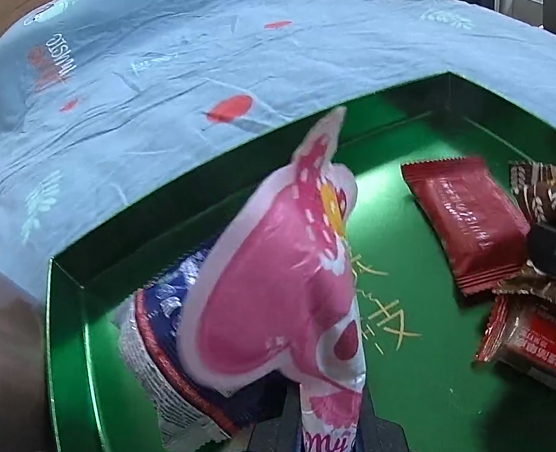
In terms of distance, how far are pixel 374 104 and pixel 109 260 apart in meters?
0.194

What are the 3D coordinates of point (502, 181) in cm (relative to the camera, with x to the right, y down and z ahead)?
(12.9, -3.2, 18.2)

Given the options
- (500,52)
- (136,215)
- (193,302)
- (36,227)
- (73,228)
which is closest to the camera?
(193,302)

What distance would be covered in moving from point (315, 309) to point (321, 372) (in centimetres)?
1.6

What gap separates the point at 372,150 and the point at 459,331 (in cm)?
13.2

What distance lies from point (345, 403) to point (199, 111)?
30.8cm

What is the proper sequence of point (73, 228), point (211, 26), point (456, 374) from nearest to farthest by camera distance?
point (456, 374)
point (73, 228)
point (211, 26)

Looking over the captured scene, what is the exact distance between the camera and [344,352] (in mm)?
75

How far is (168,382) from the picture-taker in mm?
107

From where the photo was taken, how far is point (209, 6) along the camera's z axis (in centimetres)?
77.7

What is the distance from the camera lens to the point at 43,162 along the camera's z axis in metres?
0.374

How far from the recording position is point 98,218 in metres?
0.246

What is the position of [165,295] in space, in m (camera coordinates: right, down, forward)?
(-0.040, 0.023, 0.123)

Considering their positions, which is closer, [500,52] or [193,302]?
[193,302]

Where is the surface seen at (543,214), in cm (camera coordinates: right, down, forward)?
(9.9, -1.0, 11.1)

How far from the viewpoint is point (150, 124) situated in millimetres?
343

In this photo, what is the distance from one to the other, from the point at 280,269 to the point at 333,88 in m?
0.257

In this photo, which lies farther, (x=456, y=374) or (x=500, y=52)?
(x=500, y=52)

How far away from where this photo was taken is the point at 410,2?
0.490 metres

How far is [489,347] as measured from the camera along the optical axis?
0.383 feet

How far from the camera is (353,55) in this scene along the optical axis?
342 mm

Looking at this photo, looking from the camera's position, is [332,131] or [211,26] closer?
[332,131]

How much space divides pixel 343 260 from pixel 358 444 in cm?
4.5
